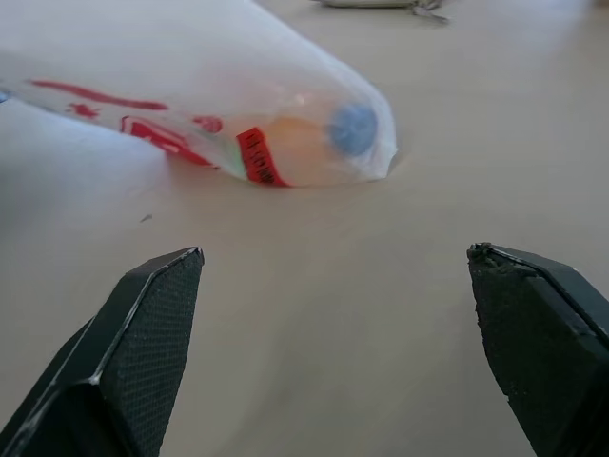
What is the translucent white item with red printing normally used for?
It looks like a plastic bag, which is used for carrying or holding things.
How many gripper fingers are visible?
Two
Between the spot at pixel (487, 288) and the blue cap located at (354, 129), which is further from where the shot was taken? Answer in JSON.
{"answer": "blue cap located at (354, 129)"}
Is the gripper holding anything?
No, it's empty.
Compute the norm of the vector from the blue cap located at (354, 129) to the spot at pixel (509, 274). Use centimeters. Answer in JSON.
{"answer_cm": 14.2}
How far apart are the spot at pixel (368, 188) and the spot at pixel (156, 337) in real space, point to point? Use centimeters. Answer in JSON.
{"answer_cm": 16.3}
